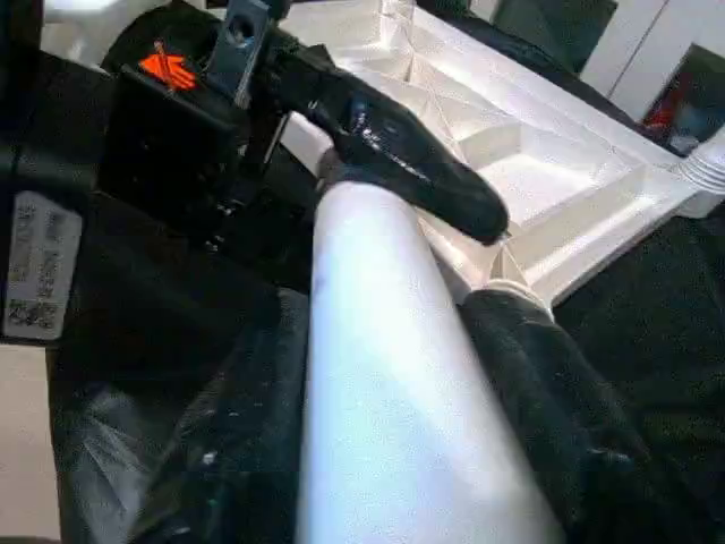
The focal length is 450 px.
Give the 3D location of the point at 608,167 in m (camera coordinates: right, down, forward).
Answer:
(0.287, -0.130, 0.516)

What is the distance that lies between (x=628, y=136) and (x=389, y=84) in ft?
0.947

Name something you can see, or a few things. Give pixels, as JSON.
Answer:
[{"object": "tube", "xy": [385, 374]}]

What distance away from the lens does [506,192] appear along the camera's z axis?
46.4cm

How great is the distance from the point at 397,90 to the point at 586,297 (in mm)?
316

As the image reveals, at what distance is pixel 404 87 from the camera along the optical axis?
0.530m

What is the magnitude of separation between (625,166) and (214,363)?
0.498 metres

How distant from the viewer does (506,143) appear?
51.5cm

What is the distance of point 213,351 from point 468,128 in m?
0.374

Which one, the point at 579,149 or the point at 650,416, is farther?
the point at 579,149

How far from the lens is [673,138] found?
698 mm

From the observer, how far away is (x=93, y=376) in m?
0.244

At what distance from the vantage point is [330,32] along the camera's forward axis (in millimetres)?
614

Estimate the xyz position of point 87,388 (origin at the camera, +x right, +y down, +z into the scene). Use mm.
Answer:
(-148, 59, 238)

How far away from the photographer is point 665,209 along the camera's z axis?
18.81 inches

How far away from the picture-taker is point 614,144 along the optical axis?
0.524 m
